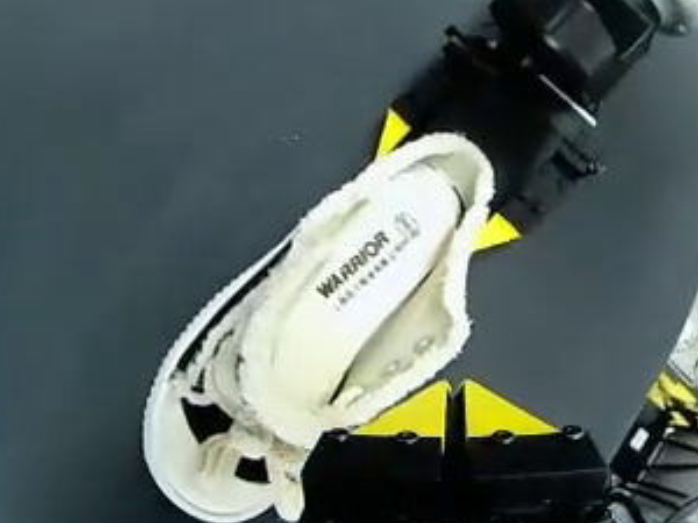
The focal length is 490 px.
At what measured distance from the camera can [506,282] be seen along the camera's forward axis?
311 mm

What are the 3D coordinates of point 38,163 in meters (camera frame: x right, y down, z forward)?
(-0.219, -0.058, 0.287)

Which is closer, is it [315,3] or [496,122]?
[496,122]

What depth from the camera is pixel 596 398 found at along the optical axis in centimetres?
30.3

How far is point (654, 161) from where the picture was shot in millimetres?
345

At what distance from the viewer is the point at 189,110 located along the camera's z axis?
1.003ft

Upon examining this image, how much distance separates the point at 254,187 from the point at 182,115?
0.072 meters

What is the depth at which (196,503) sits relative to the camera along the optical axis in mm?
247

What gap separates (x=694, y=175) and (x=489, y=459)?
40.0 cm

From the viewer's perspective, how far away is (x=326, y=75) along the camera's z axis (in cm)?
32.1

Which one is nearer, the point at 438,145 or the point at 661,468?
the point at 438,145

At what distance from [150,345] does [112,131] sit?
140 millimetres

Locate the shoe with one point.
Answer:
[319, 338]

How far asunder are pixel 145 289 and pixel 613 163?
1.140 feet

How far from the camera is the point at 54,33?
0.994ft

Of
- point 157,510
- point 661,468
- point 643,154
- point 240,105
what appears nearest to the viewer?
point 157,510

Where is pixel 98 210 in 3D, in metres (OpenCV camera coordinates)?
(-0.163, -0.028, 0.288)

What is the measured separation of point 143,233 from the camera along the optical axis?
289 mm
